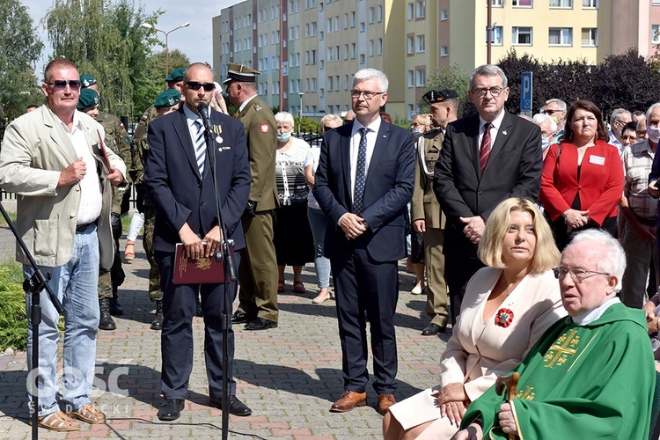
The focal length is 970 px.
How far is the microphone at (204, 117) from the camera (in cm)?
560.2
